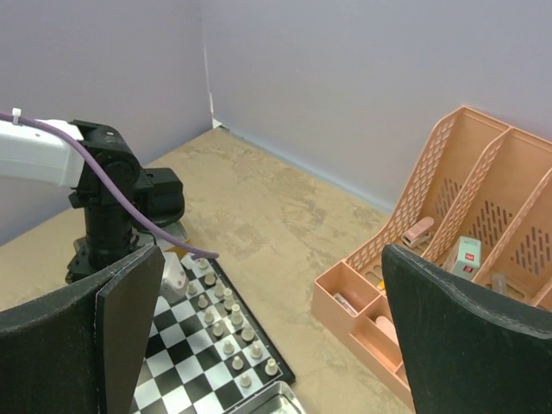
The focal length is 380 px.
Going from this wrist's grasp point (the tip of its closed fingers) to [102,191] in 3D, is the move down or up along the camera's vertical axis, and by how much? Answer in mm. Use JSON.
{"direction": "up", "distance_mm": 35}

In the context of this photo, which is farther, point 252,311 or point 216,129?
point 216,129

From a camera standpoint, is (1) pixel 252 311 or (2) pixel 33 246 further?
(2) pixel 33 246

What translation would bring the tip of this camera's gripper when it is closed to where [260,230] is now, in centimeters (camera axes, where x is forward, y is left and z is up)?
(61.7, 3.1, -3.1)

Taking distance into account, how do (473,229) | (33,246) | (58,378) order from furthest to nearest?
(33,246) → (473,229) → (58,378)

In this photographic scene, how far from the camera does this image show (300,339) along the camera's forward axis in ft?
1.951

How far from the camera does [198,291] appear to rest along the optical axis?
637 millimetres

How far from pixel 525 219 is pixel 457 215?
3.98 inches

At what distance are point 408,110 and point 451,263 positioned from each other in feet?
0.914

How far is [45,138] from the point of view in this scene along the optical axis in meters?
0.365

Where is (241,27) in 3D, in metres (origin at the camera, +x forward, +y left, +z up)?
(0.834, 0.078, 0.399)

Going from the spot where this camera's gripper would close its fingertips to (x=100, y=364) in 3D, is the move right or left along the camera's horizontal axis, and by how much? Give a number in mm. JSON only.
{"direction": "left", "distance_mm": 44}

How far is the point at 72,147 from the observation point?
376 millimetres

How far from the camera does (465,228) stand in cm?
68.5

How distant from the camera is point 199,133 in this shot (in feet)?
3.491

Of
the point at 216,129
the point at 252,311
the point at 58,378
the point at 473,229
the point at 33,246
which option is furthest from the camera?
the point at 216,129

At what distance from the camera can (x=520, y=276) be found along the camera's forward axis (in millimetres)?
647

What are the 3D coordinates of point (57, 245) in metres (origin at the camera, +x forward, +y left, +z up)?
(0.730, 0.431, -0.076)

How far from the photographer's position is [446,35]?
57.2 centimetres

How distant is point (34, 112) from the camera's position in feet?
2.311

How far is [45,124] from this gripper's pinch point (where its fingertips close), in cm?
33.7

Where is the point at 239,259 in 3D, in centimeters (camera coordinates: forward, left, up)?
(71.0, 7.0, -9.9)

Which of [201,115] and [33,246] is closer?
[33,246]

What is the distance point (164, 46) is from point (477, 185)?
71.5 cm

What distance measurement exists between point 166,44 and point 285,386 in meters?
0.757

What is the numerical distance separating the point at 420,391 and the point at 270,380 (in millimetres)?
465

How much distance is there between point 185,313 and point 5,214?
0.449m
